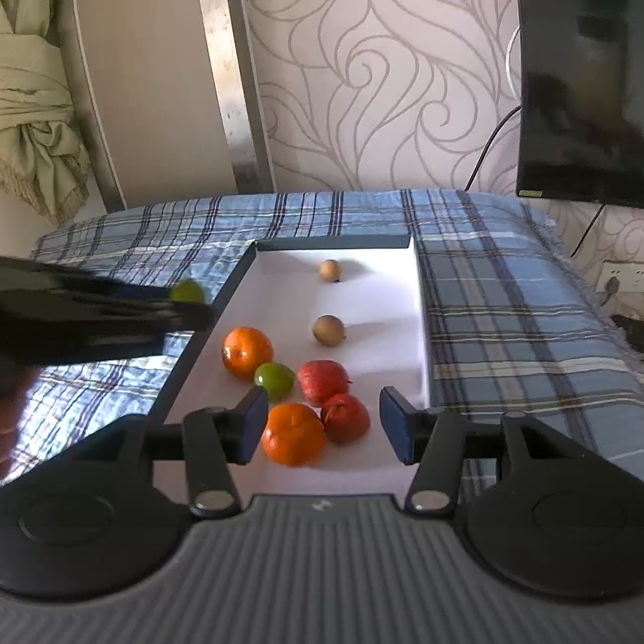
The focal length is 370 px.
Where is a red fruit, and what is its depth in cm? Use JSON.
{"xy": [321, 379], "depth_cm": 23.5}
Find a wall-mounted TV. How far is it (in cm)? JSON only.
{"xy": [613, 128], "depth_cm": 43.0}
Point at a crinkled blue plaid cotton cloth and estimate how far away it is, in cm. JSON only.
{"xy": [522, 336], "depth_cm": 28.4}
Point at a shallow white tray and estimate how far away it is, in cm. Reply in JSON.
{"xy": [280, 296], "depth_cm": 36.9}
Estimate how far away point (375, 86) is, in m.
0.56
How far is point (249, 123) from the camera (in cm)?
57.1
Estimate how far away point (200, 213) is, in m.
0.55
